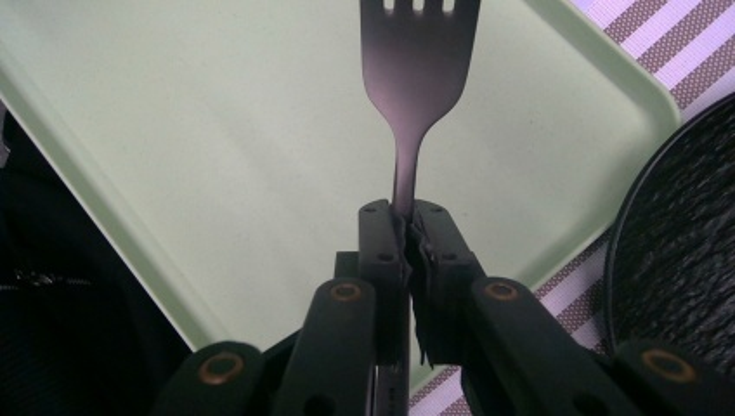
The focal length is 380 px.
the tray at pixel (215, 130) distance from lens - 22.5 cm
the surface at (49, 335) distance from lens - 24.3 cm
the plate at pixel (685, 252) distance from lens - 17.2 cm
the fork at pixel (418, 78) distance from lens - 9.3 cm
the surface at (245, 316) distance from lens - 21.6 cm
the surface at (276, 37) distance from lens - 22.3 cm
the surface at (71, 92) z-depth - 24.0 cm
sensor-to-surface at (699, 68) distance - 18.8 cm
